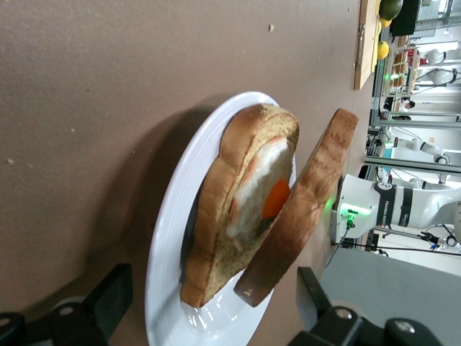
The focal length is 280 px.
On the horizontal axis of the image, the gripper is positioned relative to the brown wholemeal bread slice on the left.
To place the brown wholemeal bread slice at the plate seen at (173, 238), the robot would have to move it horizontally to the left in the image.
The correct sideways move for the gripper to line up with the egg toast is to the right.
